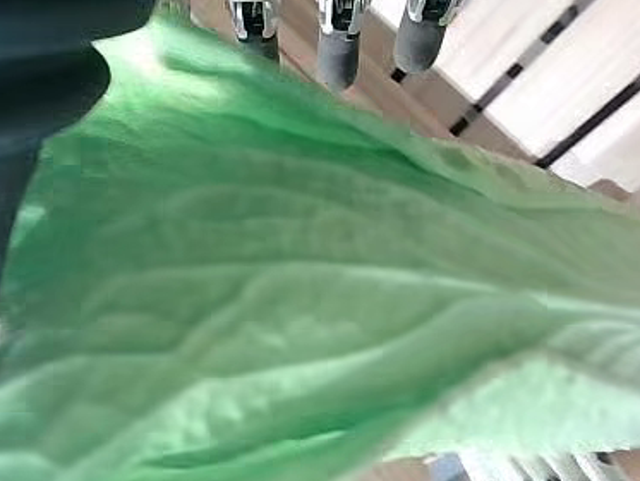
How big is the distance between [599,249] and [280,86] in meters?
0.12

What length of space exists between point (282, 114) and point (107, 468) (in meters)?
0.08

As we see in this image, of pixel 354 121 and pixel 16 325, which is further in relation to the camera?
pixel 354 121

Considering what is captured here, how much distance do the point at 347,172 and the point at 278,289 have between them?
0.03 metres

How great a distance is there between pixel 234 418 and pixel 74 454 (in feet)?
0.09

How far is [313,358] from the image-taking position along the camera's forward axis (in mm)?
114

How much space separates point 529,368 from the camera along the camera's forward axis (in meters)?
0.15

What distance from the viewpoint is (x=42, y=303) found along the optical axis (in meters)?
0.10

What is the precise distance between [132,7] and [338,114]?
0.07 metres

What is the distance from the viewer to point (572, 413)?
0.17 m

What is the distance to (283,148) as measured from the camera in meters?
0.13

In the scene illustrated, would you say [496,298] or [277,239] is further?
[496,298]

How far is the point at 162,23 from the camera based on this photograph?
0.397 ft

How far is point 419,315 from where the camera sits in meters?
0.13

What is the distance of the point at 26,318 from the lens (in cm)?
9.3

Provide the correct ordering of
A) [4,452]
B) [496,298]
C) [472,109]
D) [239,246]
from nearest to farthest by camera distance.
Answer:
[4,452] < [239,246] < [496,298] < [472,109]

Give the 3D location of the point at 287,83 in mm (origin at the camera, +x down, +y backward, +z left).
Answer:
(-36, -124, 7)

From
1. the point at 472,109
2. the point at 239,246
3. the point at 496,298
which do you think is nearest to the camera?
the point at 239,246

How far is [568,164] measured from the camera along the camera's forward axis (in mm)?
510

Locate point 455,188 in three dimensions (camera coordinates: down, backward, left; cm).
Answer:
(-1.4, -14.4, -3.6)

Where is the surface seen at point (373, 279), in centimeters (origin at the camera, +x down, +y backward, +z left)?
(0.9, -12.4, -1.2)

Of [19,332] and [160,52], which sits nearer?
[19,332]
